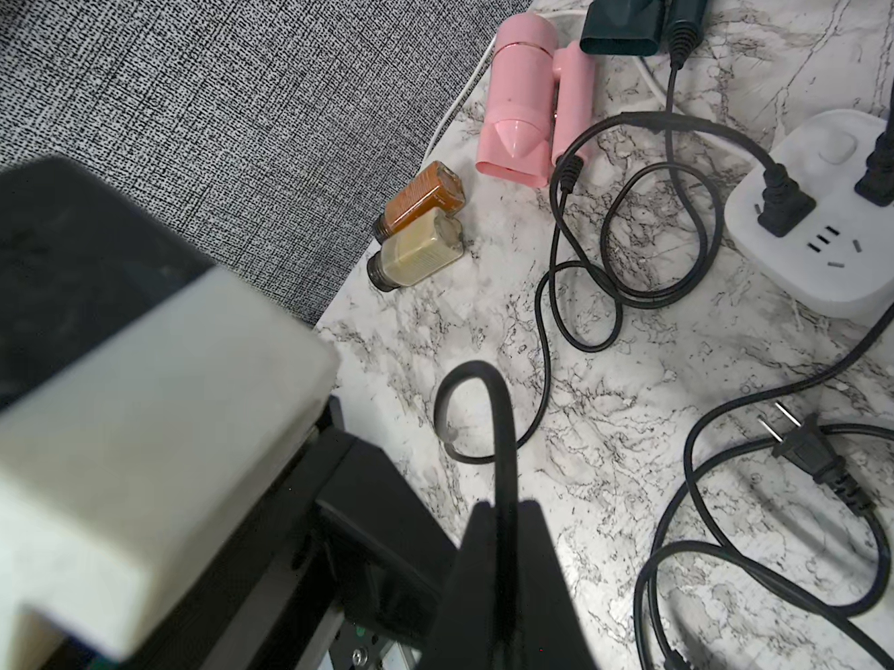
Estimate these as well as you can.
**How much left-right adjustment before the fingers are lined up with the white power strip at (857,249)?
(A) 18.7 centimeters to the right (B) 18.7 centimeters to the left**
(A) 18.7 centimeters to the right

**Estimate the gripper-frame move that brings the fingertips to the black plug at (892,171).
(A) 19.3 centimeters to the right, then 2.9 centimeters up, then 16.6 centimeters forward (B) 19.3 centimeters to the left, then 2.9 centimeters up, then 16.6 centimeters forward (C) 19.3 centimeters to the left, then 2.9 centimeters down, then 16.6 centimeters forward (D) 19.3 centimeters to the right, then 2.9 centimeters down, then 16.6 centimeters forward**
(A) 19.3 centimeters to the right, then 2.9 centimeters up, then 16.6 centimeters forward

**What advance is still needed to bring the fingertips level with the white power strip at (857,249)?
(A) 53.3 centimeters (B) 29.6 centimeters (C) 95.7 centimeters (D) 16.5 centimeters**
(D) 16.5 centimeters

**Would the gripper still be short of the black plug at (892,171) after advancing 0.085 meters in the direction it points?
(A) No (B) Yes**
(B) Yes

